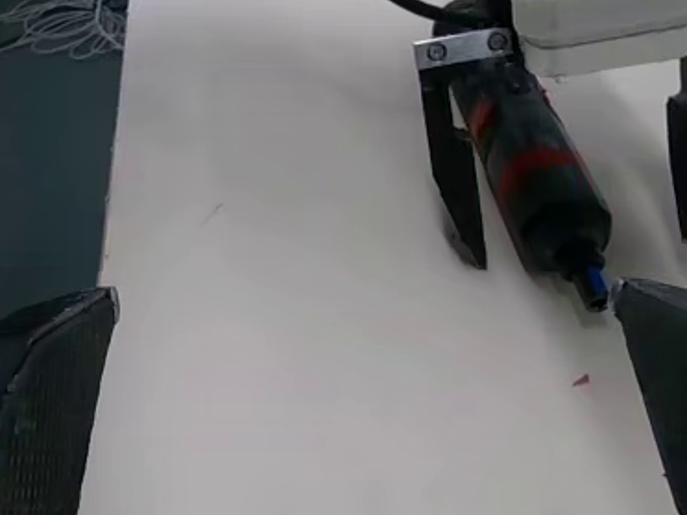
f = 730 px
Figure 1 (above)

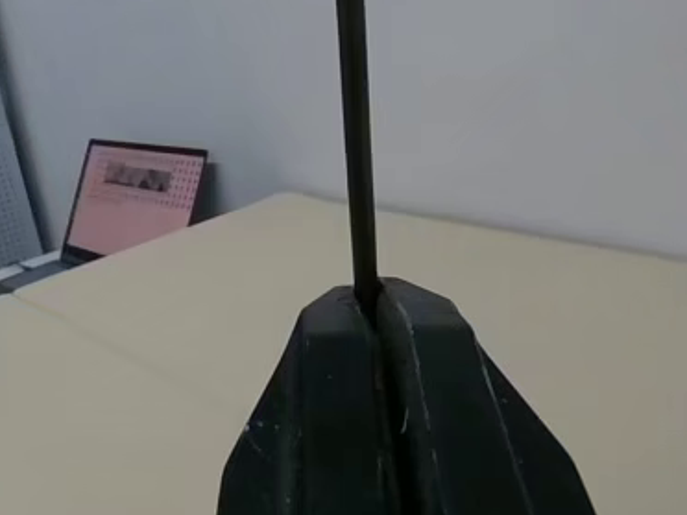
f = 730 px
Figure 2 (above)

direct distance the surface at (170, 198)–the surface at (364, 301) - 107.9 cm
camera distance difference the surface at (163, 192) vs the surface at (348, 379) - 107.5 cm
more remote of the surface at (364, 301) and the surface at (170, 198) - the surface at (170, 198)
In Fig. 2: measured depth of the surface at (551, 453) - 6.8 cm
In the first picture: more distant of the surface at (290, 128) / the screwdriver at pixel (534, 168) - the surface at (290, 128)
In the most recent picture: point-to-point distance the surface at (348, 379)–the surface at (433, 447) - 1.1 cm
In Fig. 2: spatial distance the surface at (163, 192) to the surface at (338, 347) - 111.5 cm
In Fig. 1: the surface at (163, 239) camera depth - 29.1 cm
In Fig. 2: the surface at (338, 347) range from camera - 7.6 cm
